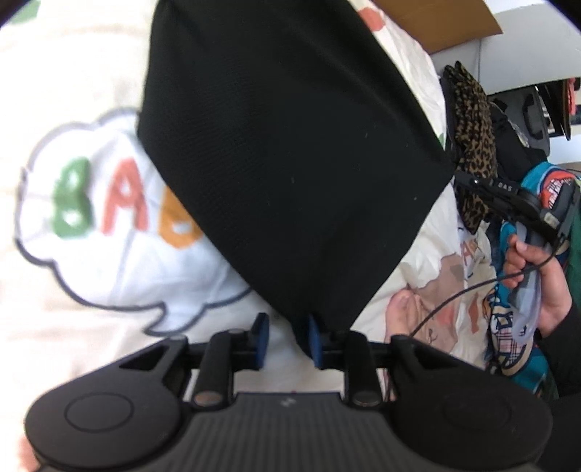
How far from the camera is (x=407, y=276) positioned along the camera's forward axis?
27.6 centimetres

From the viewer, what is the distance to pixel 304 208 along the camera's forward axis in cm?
17.1

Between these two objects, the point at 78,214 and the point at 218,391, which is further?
the point at 78,214

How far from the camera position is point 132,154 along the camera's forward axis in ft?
0.386

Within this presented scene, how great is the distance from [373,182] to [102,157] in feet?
0.649

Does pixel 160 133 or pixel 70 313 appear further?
pixel 160 133

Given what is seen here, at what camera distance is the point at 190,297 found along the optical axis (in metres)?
0.136

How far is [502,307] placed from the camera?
18.91 inches

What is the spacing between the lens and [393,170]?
0.747ft

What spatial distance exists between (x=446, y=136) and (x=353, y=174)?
0.308 meters

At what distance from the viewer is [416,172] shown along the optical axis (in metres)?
0.247

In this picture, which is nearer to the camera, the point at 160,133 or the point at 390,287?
the point at 160,133

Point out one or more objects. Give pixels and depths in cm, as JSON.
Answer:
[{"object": "printed lettering", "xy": [139, 204], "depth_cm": 12.2}]

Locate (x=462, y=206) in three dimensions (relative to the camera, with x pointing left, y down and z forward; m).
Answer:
(-0.281, -0.073, 0.365)

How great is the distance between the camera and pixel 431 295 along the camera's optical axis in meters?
0.312

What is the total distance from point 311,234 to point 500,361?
2.151 feet

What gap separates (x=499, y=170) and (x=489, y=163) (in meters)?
0.245

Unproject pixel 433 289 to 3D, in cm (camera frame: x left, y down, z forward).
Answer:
(-18.9, 5.0, 31.1)
